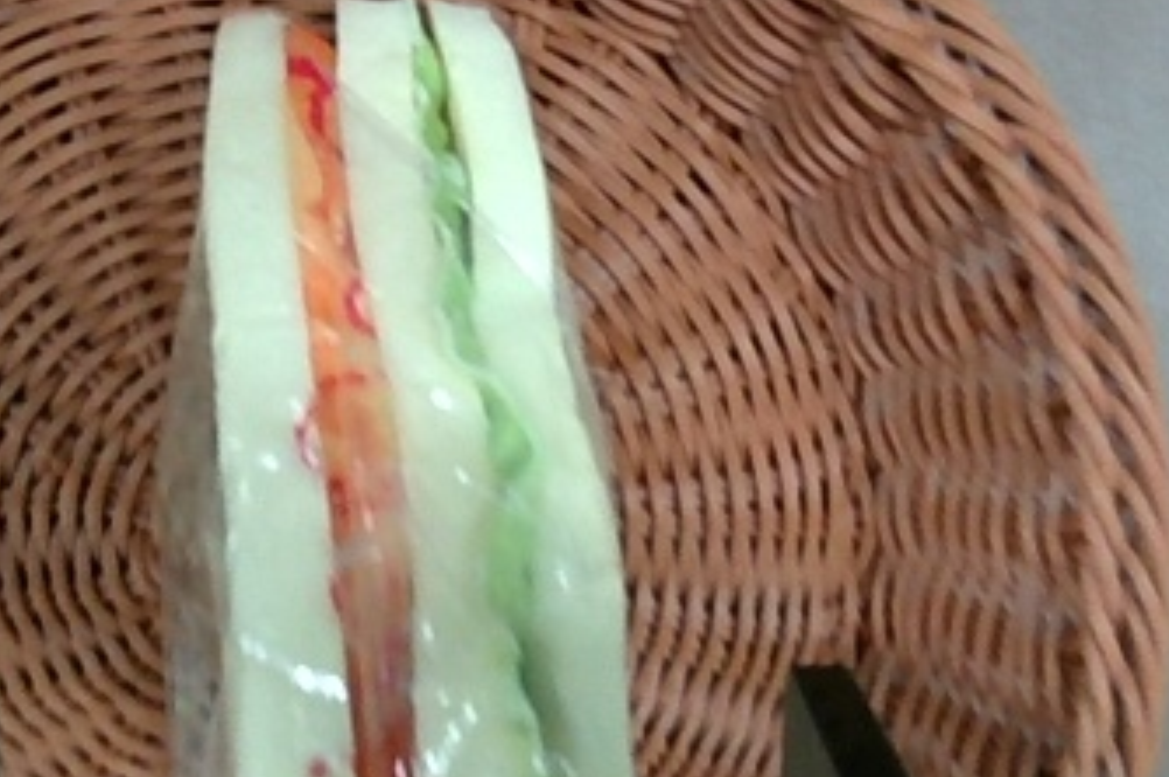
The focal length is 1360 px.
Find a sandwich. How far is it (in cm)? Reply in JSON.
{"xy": [404, 554], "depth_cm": 16.9}
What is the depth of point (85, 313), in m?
0.244
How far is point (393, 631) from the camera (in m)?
0.167
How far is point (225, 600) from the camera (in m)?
0.170
